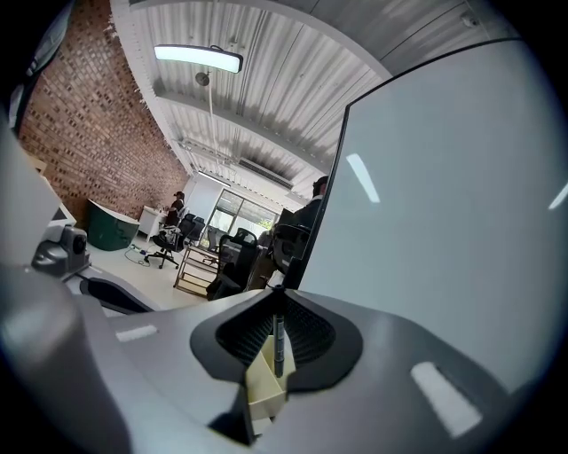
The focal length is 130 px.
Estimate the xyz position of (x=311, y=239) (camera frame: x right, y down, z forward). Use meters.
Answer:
(0.060, 0.031, 0.277)

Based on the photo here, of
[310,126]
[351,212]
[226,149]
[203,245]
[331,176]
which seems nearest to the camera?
[351,212]

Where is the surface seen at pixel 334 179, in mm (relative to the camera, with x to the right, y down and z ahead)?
(120, -106, 293)

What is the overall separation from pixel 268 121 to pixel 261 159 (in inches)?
42.96

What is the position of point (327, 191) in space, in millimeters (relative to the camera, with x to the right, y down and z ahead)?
(104, -76, 294)

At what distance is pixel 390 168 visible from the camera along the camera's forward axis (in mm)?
173

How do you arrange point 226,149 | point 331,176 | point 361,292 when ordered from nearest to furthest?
point 361,292
point 331,176
point 226,149

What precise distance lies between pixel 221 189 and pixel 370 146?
178.21 inches

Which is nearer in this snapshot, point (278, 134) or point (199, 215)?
point (278, 134)

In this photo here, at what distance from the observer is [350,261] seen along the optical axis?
181mm

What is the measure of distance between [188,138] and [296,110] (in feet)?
9.59

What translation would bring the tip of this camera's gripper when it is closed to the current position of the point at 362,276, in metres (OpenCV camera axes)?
(0.112, 0.014, 0.048)

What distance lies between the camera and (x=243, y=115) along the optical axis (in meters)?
1.77

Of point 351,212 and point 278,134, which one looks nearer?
point 351,212

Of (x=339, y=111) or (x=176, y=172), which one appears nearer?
(x=339, y=111)

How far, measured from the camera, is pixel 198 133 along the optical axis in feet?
8.05

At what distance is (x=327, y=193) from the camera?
29.5 centimetres

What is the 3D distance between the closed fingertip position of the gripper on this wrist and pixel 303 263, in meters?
0.17

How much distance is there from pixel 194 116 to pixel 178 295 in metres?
3.22

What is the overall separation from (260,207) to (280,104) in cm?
304.6

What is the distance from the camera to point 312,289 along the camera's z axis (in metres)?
0.22

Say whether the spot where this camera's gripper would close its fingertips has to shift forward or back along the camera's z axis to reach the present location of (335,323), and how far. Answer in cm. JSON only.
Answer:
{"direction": "back", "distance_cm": 4.9}

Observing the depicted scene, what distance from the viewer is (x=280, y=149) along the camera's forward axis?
2.08 m

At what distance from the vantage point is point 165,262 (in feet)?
7.13

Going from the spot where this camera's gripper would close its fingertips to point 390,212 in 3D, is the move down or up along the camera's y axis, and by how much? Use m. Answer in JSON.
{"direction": "up", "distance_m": 0.070}

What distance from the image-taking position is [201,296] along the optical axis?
69.70 inches

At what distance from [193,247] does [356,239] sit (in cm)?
222.7
